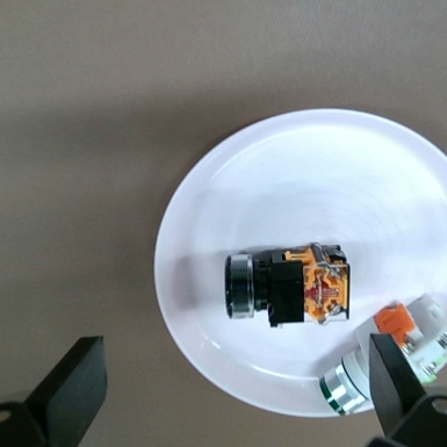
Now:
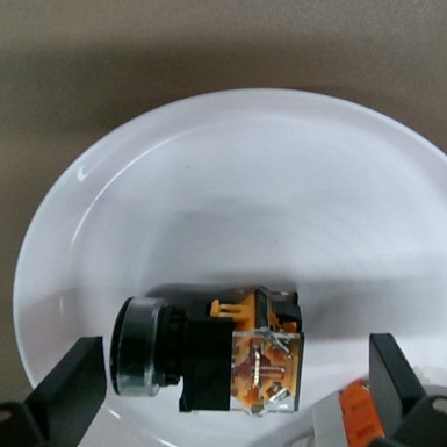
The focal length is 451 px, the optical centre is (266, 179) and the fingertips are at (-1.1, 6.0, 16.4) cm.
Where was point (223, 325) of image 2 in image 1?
[295, 264]
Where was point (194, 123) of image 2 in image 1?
[264, 136]
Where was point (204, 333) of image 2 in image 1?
[284, 270]
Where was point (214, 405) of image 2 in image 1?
[293, 318]
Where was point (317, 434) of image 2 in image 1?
[362, 346]
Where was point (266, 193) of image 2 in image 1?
[315, 178]
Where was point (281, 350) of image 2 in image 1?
[335, 276]
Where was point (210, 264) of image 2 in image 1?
[280, 229]
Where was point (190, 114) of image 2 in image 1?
[262, 131]
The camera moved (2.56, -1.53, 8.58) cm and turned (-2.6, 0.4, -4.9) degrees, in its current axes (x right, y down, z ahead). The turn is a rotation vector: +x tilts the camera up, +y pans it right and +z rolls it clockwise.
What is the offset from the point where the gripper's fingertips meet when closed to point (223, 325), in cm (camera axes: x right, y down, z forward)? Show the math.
Match in image 1: (295, 264)
Lens distortion: small
Without the rotation = (295, 264) rotated by (2.6, -0.4, 4.9) degrees = (285, 245)
Shift in y = 245 − 325 = -80 px
Pixels from centre = 245 − 179 = 66 px
Depth = (focal length × move down − pixels from centre × move ahead) / shift = (451 × (-1.53) − 66 × 8.58) / (-80) = (-690.03 − 566.28) / (-80) = -1256.31 / (-80) = 15.7 cm
Right of the camera = (x − centre x) × depth / focal length = (223 − 266) × 15.7 / 451 = -1.5 cm
Down from the camera = (y − centre y) × depth / focal length = (325 − 179) × 15.7 / 451 = 5.1 cm
From the fingertips = (right, down, depth) − fingertips = (-1.5, 5.1, 15.7) − (-1.1, 6.0, 16.4) = (-0.4, -0.9, -0.7) cm
If I closed now, would that point be between the fingertips? yes
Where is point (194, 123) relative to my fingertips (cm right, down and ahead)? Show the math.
Match in image 1: (264, 136)
Lens distortion: small
Without the rotation = (264, 136) rotated by (2.6, -0.4, 4.9) degrees = (265, 115)
Shift in x = 265 − 194 = 71 px
Pixels from centre = 265 − 266 = -1 px
Depth = (focal length × move right − pixels from centre × move ahead) / shift = (451 × 2.56 − (-1) × 8.58) / 71 = (1154.56 − (-8.58)) / 71 = 1163.14 / 71 = 16.4 cm
Right of the camera = (x − centre x) × depth / focal length = (194 − 266) × 16.4 / 451 = -2.6 cm
Down from the camera = (y − centre y) × depth / focal length = (123 − 179) × 16.4 / 451 = -2.0 cm
From the fingertips = (right, down, depth) − fingertips = (-2.6, -2.0, 16.4) − (-1.1, 6.0, 16.4) = (-1.5, -8.0, 0.0) cm
If I closed now, would that point be between the fingertips? no
